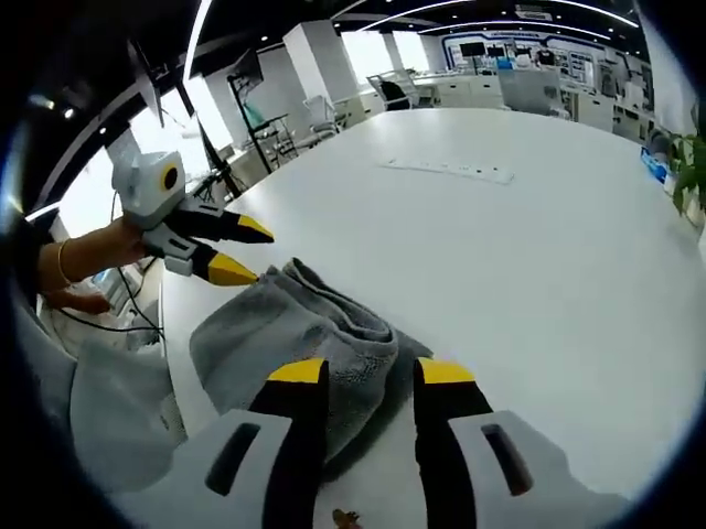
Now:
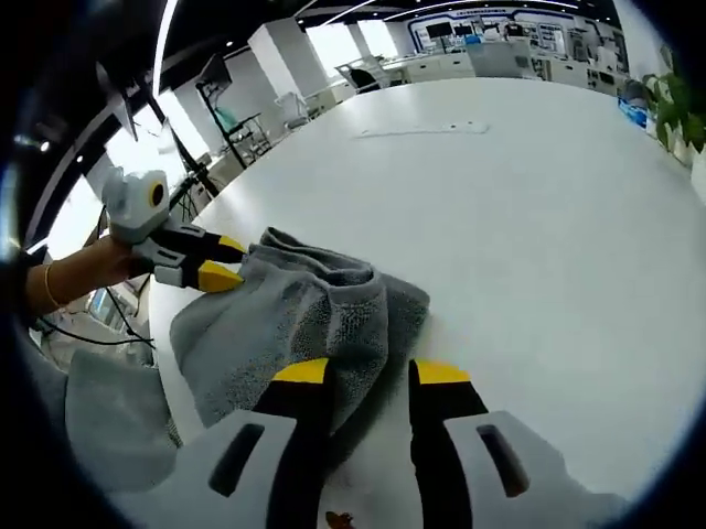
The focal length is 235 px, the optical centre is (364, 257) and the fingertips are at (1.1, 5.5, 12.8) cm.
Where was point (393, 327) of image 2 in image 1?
[397, 373]
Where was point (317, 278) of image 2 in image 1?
[339, 329]
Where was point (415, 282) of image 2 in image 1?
[422, 340]
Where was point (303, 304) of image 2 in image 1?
[323, 347]
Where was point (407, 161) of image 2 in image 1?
[430, 206]
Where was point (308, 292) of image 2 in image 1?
[329, 338]
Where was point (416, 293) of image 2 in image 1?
[424, 350]
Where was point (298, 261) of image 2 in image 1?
[322, 305]
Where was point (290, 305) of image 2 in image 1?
[310, 347]
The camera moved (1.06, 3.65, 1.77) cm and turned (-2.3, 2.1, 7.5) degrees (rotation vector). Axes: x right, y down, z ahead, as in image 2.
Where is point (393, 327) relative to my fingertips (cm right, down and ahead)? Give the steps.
Same point in image 1: (397, 373)
Lens distortion: too large to triangulate
Depth ≈ 13.1 cm
Right of the camera = (x - centre x) · depth / focal length = (393 - 364) · 13.1 / 235 = 1.6 cm
Down from the camera = (y - centre y) · depth / focal length = (327 - 257) · 13.1 / 235 = 3.9 cm
Offset = (right, down, depth) - fingertips = (1.6, 3.9, 13.1) - (1.1, 5.5, 12.8) = (0.5, -1.6, 0.3) cm
Would the fingertips close on that exact spot? maybe
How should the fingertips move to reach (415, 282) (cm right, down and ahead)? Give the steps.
Same point in image 1: (422, 340)
Lens distortion: too large to triangulate
Depth ≈ 17.2 cm
Right of the camera = (x - centre x) · depth / focal length = (415 - 364) · 17.2 / 235 = 3.7 cm
Down from the camera = (y - centre y) · depth / focal length = (282 - 257) · 17.2 / 235 = 1.8 cm
Offset = (right, down, depth) - fingertips = (3.7, 1.8, 17.2) - (1.1, 5.5, 12.8) = (2.6, -3.7, 4.4) cm
Would the fingertips close on that exact spot? no
